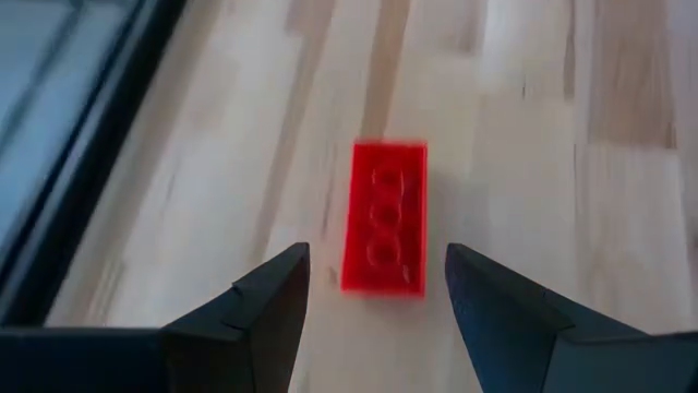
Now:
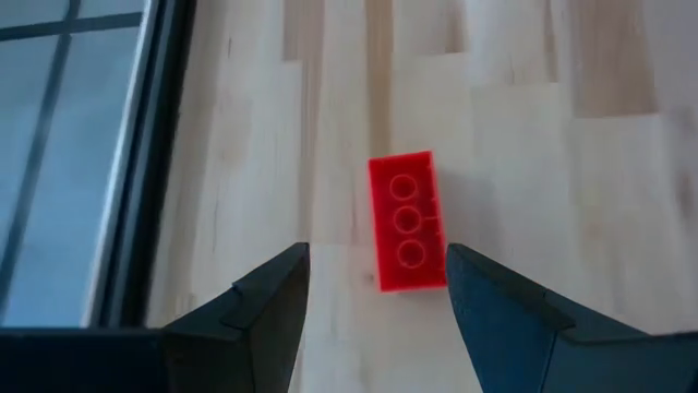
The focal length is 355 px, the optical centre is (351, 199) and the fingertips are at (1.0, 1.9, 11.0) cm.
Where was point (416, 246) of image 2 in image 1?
[391, 245]
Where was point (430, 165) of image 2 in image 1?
[422, 159]
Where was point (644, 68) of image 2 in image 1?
[665, 104]
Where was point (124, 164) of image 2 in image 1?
[79, 108]
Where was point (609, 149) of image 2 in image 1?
[619, 179]
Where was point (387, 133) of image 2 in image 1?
[383, 120]
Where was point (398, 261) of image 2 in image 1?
[367, 258]
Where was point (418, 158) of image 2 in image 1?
[409, 150]
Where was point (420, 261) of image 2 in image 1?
[393, 262]
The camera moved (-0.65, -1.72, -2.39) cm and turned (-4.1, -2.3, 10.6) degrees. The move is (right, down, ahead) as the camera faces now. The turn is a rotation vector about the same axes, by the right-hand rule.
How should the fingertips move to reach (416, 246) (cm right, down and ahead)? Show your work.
Match in image 1: (391, 245)
Lens distortion: small
Without the rotation = (391, 245) rotated by (4.1, 2.3, -10.6) degrees = (411, 210)
Disparity in y = 210 − 246 = -36 px
Pixels from centre = 210 − 199 = 11 px
Depth = (focal length × move down − pixels from centre × move ahead) / disparity = (355 × (-1.72) − 11 × (-2.39)) / (-36) = (-610.6 − (-26.29)) / (-36) = -584.31 / (-36) = 16.2 cm
Right of the camera = (x − centre x) × depth / focal length = (416 − 351) × 16.2 / 355 = 3.0 cm
Down from the camera = (y − centre y) × depth / focal length = (246 − 199) × 16.2 / 355 = 2.1 cm
Offset = (right, down, depth) − fingertips = (3.0, 2.1, 16.2) − (1.0, 1.9, 11.0) = (2.0, 0.2, 5.2) cm
Between the fingers? no
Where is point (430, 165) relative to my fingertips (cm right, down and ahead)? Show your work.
Match in image 1: (422, 159)
Lens distortion: small
Without the rotation = (422, 159) rotated by (4.1, 2.3, -10.6) degrees = (427, 119)
Disparity in y = 119 − 165 = -46 px
Pixels from centre = 119 − 199 = -80 px
Depth = (focal length × move down − pixels from centre × move ahead) / disparity = (355 × (-1.72) − (-80) × (-2.39)) / (-46) = (-610.6 − 191.2) / (-46) = -801.8 / (-46) = 17.4 cm
Right of the camera = (x − centre x) × depth / focal length = (430 − 351) × 17.4 / 355 = 3.9 cm
Down from the camera = (y − centre y) × depth / focal length = (165 − 199) × 17.4 / 355 = -1.7 cm
Offset = (right, down, depth) − fingertips = (3.9, -1.7, 17.4) − (1.0, 1.9, 11.0) = (2.9, -3.6, 6.4) cm
Between the fingers? no
